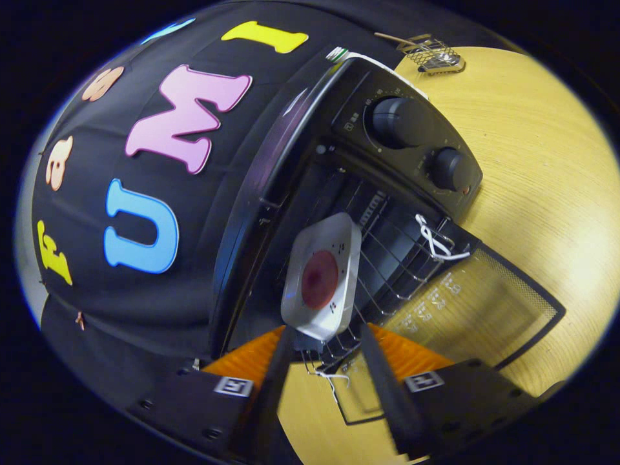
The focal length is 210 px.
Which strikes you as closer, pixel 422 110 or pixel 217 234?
pixel 422 110

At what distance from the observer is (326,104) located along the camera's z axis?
91mm

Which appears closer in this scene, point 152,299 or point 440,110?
point 440,110

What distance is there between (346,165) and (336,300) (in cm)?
14.2

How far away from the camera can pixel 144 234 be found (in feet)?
1.772

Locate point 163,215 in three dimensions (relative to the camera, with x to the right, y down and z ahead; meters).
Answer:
(-0.454, -0.065, 0.540)

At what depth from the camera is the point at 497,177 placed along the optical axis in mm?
149

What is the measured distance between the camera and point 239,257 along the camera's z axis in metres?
0.126

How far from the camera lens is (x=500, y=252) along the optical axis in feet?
0.438

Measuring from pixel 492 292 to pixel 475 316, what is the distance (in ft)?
0.099

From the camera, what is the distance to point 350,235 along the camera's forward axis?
0.208 m

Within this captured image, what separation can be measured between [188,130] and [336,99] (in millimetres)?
584

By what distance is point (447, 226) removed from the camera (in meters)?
0.153

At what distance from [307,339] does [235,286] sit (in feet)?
0.509

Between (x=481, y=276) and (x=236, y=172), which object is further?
(x=236, y=172)

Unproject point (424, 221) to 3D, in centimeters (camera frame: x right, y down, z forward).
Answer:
(9.0, -1.1, 15.0)

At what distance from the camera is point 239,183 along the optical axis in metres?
0.572

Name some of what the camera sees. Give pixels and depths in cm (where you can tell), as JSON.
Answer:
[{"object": "black toaster oven", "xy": [405, 123], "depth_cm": 9.2}, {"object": "table", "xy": [553, 194]}, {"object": "wire rack", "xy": [402, 258]}, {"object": "small wire basket", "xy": [436, 55]}, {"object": "white square plate", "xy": [321, 278], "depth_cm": 22.8}, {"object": "white cord", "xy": [454, 257]}]
